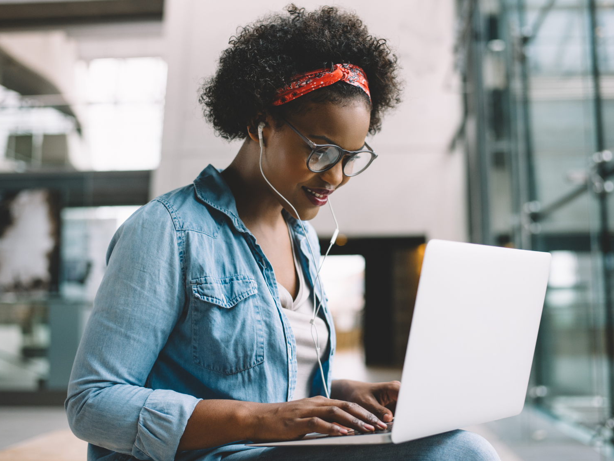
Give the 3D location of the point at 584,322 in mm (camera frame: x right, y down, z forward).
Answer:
(1723, 571, 3333)

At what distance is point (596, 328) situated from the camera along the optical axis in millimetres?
3157

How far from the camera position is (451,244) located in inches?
26.0

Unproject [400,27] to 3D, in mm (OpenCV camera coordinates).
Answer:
(795, -1719, 4548)

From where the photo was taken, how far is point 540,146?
149 inches

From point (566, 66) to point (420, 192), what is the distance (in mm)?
1970

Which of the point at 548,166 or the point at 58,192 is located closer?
the point at 548,166

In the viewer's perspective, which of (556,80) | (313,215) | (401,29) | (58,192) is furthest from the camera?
(58,192)

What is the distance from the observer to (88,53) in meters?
6.39

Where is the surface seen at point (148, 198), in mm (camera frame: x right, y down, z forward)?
(-1686, -337, 5669)

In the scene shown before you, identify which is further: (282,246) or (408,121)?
(408,121)

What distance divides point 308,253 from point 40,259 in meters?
5.07

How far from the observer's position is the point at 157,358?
2.74 feet

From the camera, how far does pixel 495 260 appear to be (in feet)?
2.39

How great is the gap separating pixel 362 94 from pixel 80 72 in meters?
6.02

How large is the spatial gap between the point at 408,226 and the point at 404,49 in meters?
1.62

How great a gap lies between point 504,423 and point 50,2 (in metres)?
6.80

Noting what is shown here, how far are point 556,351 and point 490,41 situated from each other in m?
2.51

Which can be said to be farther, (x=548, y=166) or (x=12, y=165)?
(x=12, y=165)

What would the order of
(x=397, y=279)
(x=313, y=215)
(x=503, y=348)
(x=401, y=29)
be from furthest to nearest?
(x=397, y=279) > (x=401, y=29) > (x=313, y=215) > (x=503, y=348)

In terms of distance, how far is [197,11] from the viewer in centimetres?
417

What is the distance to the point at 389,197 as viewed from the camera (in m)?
5.04

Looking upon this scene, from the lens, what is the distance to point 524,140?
3.91 m
